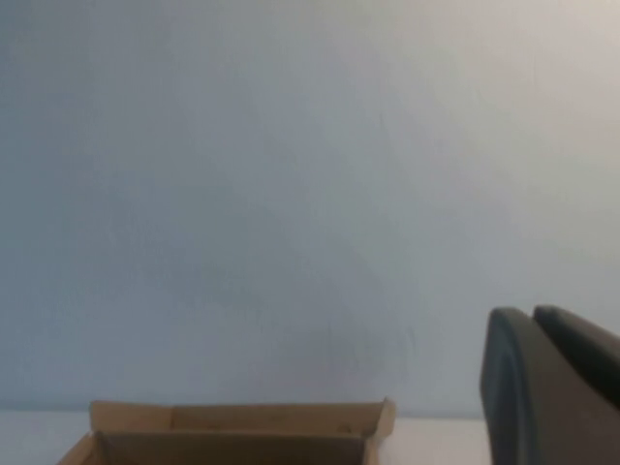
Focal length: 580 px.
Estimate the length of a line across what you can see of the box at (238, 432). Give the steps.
True size ≈ 37.4 cm
Opposite edges: (91, 432), (390, 432)
Apparent size = 390 - 91 = 299 px
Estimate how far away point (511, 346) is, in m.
0.095
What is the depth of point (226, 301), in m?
0.834
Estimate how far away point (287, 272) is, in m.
0.800
